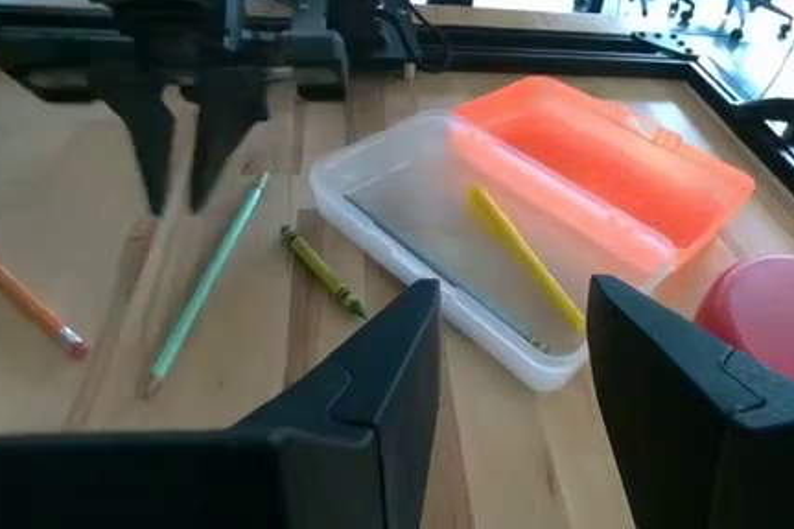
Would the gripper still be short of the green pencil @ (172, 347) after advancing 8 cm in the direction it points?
yep

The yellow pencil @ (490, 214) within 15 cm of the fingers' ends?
nope

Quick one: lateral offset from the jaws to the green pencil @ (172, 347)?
left by 16 cm

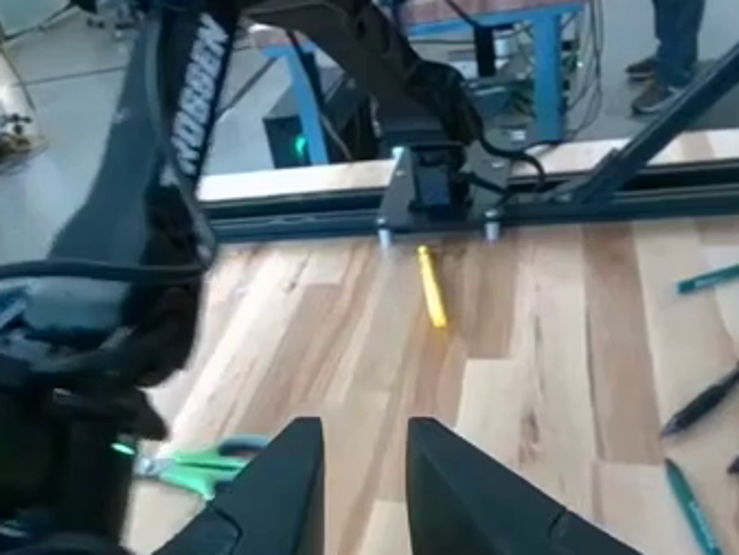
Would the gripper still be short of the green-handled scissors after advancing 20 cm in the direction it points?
yep

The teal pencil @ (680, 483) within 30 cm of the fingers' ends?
nope

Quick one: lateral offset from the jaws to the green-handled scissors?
left by 9 cm

